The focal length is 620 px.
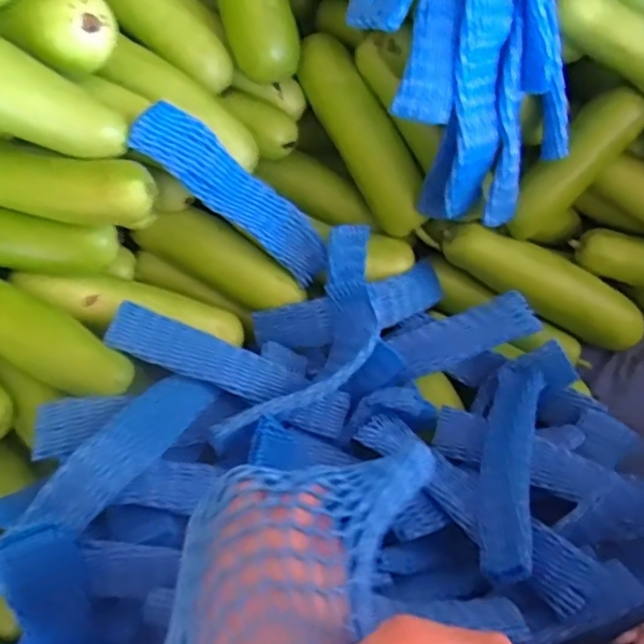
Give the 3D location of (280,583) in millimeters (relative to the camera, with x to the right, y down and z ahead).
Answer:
(-20, 126, 299)

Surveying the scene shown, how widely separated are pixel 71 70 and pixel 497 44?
1.177ft

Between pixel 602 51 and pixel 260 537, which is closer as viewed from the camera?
pixel 260 537

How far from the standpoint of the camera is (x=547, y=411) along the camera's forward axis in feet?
2.15

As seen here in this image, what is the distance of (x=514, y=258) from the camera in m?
0.66

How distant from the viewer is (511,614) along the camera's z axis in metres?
0.47

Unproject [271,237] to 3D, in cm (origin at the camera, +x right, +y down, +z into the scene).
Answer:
(-5.0, -8.4, 61.9)

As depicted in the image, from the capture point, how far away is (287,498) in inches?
13.43

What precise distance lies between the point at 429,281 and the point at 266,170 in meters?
0.24

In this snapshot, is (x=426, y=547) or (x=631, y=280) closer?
(x=426, y=547)

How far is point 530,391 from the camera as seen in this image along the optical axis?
2.035ft

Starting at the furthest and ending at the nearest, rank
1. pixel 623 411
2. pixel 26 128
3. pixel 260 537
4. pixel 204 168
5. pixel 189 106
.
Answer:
pixel 623 411 → pixel 189 106 → pixel 204 168 → pixel 26 128 → pixel 260 537

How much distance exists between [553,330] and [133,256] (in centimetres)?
47.5

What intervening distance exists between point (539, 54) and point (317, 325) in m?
0.32

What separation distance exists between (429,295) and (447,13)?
28.4 cm

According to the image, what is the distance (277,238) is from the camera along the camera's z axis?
623 mm

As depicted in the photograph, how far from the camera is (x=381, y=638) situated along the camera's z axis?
0.887 ft

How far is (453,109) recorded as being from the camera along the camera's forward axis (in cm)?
55.3

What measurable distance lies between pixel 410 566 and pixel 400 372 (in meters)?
0.20

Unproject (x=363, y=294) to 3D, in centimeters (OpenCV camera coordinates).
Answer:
(4.0, -2.7, 60.0)

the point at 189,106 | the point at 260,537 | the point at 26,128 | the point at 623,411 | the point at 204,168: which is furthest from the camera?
the point at 623,411

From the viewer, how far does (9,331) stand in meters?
0.53
